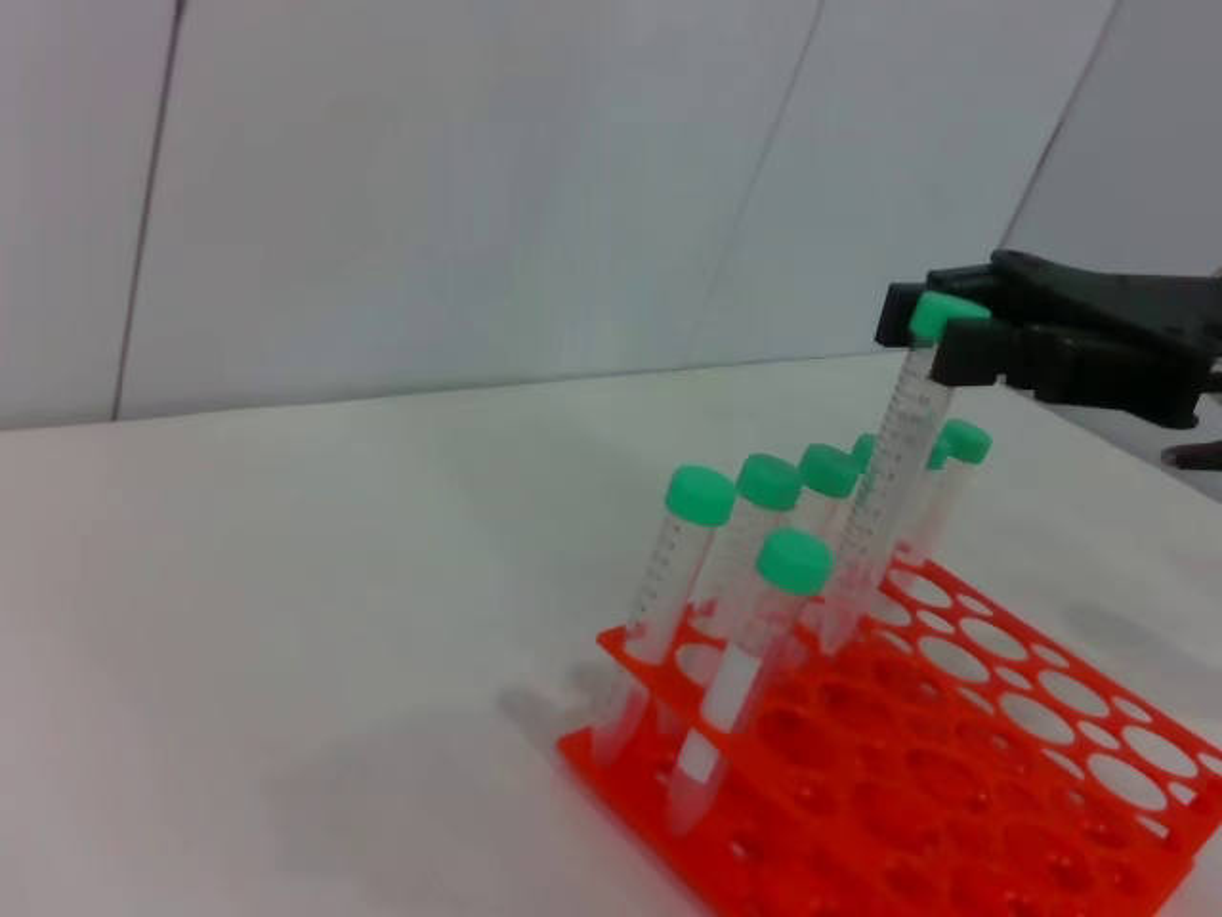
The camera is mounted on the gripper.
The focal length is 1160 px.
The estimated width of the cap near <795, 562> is 2.0 cm.
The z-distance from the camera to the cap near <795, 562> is 33.1 cm.
